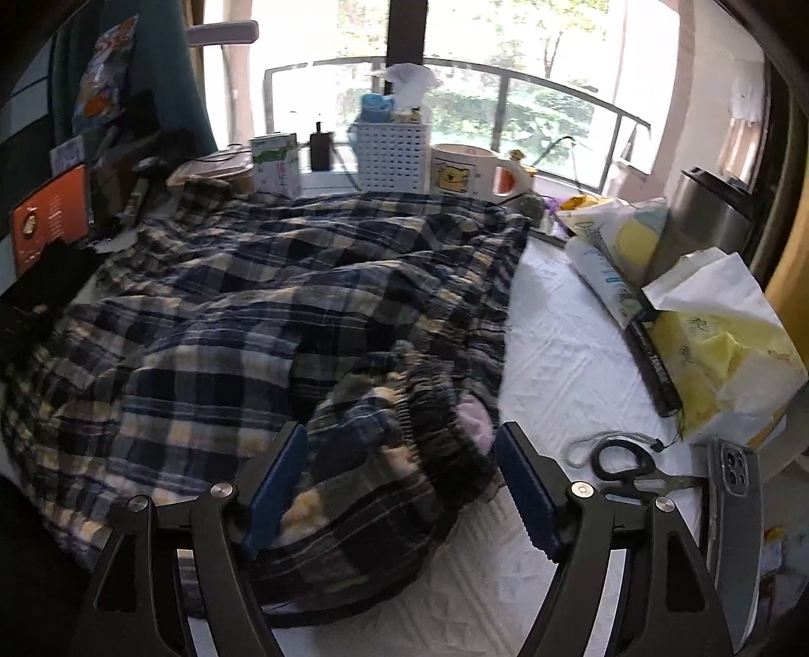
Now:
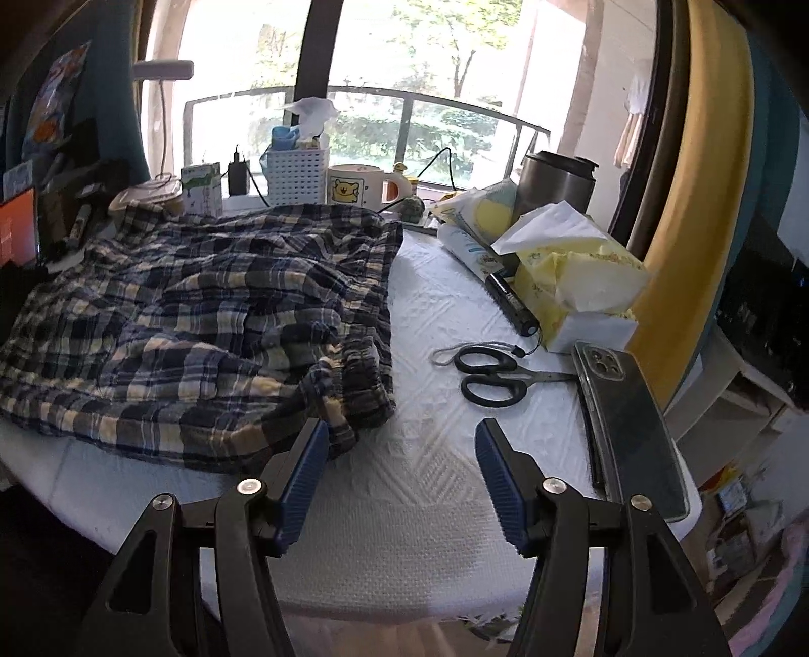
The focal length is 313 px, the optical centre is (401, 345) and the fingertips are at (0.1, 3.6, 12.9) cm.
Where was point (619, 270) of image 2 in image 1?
[785, 372]
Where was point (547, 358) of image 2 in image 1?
[682, 452]
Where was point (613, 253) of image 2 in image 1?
[786, 353]
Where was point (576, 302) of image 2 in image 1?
[736, 403]
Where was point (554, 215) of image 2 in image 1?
[726, 272]
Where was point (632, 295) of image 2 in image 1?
[782, 399]
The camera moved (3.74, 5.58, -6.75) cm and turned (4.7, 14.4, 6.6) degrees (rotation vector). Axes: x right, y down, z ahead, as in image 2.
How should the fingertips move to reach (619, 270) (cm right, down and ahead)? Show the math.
Match in image 1: (785, 372)
Lens distortion: too large to triangulate
Depth by eye ≈ 19.0 cm
Right of the camera ≈ 16.6 cm
Down from the camera ≈ -5.8 cm
Offset = (right, down, depth) − fingertips = (16.6, -5.8, 19.0) − (0.1, 3.6, 12.9) = (16.5, -9.4, 6.1) cm
Between the fingers? no
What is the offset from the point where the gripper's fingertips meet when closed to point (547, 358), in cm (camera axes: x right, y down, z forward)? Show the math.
Match in image 1: (682, 452)
Lens distortion: too large to triangulate
Depth by eye ≈ 25.1 cm
Right of the camera ≈ 12.8 cm
Down from the camera ≈ 1.1 cm
Offset = (right, down, depth) − fingertips = (12.8, 1.1, 25.1) − (0.1, 3.6, 12.9) = (12.7, -2.5, 12.2) cm
Between the fingers? no
